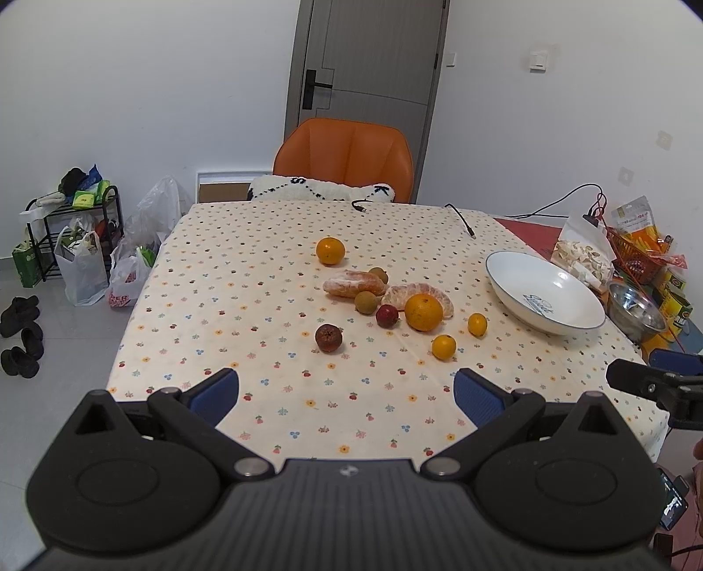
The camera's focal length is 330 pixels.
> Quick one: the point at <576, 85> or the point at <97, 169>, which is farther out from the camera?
The point at <97, 169> is the farther one.
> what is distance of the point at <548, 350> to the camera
The depth is 34.9cm.
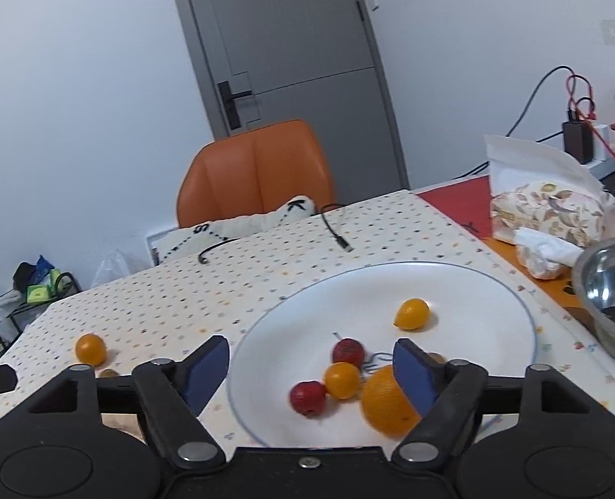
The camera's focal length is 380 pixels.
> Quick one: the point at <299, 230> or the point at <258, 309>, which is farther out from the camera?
The point at <299, 230> is the farther one.
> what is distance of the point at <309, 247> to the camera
The depth is 51.3cm.
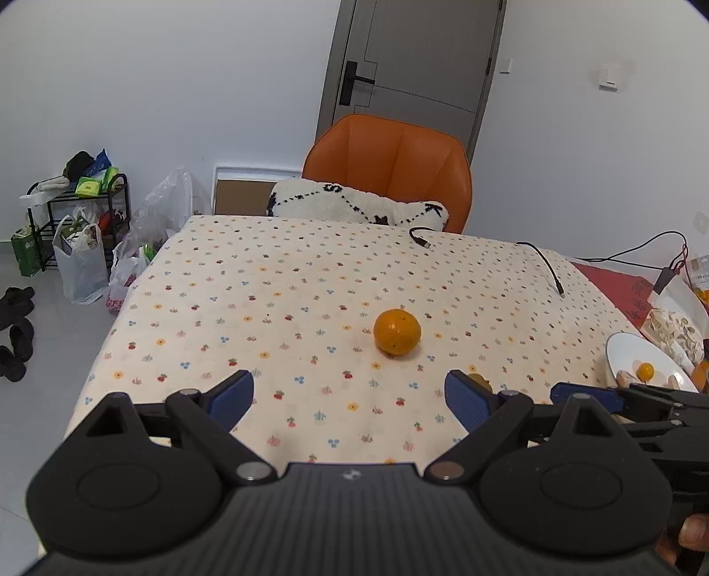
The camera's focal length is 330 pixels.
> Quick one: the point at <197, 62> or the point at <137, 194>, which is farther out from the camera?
The point at <137, 194> is the farther one.
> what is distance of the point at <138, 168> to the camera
The depth is 135.9cm.
